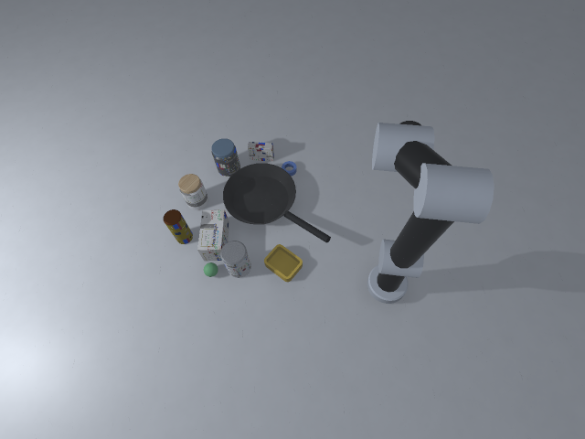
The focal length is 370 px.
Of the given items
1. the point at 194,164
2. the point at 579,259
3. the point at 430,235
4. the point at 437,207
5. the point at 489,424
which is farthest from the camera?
the point at 194,164

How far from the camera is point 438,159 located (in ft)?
1.928

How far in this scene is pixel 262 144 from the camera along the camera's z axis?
4.227ft

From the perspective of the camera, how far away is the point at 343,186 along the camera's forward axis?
127.2cm

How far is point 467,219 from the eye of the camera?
55.6cm

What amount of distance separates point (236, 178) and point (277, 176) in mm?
140

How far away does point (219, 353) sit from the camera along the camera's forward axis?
1.018 meters

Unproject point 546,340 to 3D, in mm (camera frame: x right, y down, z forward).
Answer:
(680, 324, 1000)

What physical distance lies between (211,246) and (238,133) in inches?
20.17

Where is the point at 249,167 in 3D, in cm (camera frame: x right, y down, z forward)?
(-14.9, -17.7, 127.7)

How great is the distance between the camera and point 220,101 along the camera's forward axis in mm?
1497

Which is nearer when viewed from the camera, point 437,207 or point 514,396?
point 437,207

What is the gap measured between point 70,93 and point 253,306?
121.8cm

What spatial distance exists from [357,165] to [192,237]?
613mm

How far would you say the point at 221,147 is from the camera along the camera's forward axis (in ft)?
4.022

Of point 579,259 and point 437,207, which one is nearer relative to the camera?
point 437,207

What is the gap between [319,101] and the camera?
1.473 meters

